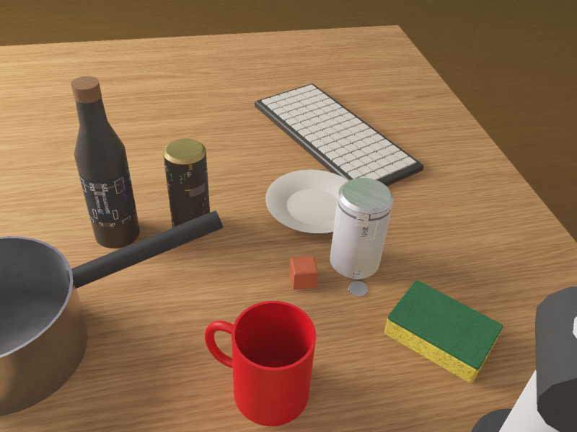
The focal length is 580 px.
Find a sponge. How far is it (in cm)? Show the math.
Position in the image: (443, 330)
Edges: (397, 303), (487, 354)
Size in the image = √((487 − 397)² + (354 − 303)²) = 103 px
Real size ≈ 11.2 cm
Distance = focal length × real size / size in the image = 580 × 11.2 / 103 = 63.1 cm
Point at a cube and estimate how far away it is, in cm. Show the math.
Position in the image: (304, 272)
Edges: (302, 256), (305, 288)
Size in the image = √((305 − 302)² + (288 − 256)²) = 32 px
Real size ≈ 4.0 cm
Distance = focal length × real size / size in the image = 580 × 4.0 / 32 = 72.5 cm
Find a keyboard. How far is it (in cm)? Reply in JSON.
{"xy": [337, 136], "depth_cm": 96.0}
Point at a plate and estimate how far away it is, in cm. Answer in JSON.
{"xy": [305, 200], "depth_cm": 85.4}
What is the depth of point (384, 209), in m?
0.671
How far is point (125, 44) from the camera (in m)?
1.210
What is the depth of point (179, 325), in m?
0.683
